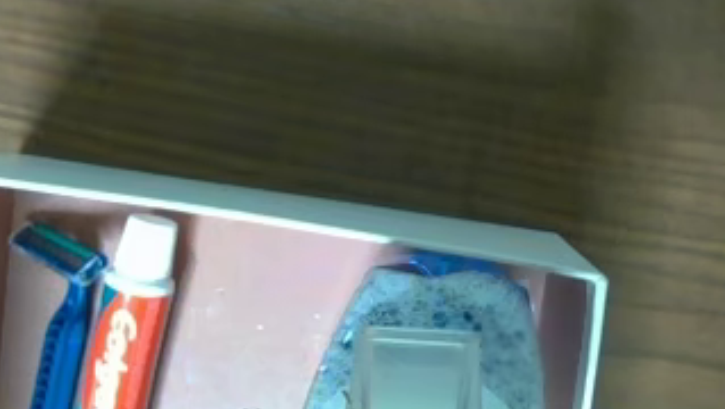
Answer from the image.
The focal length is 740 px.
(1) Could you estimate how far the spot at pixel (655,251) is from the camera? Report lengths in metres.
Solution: about 0.235 metres
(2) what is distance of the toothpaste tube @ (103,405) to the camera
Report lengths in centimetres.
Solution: about 24.5 centimetres
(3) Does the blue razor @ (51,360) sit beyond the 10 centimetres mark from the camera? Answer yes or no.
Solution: yes
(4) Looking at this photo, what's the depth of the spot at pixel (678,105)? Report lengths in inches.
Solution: about 9.1 inches
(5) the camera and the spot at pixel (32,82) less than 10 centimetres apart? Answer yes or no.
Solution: no
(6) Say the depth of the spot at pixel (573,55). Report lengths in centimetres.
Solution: about 23.6 centimetres
